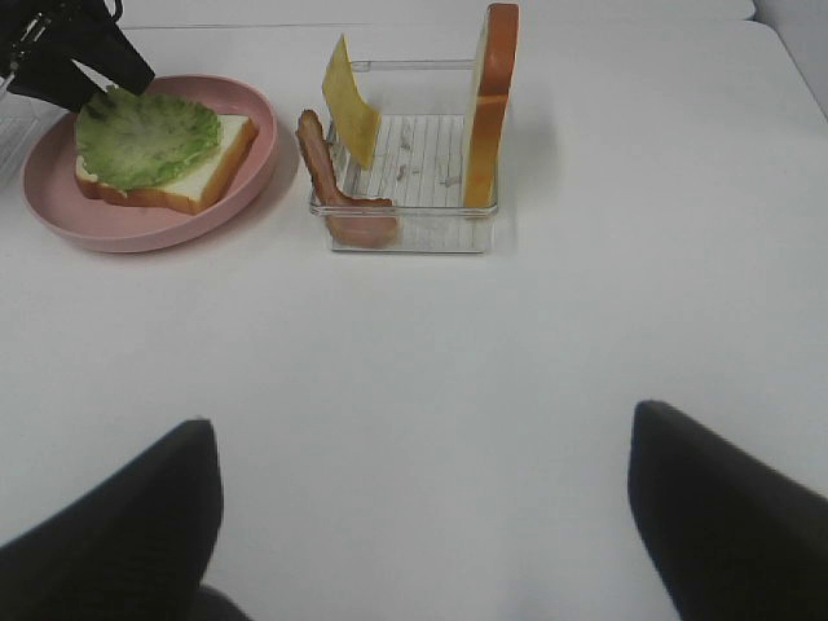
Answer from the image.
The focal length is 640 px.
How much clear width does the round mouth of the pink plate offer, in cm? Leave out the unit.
20

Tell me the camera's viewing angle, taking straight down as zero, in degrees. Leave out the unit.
39

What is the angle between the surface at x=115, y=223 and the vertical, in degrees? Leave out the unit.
88

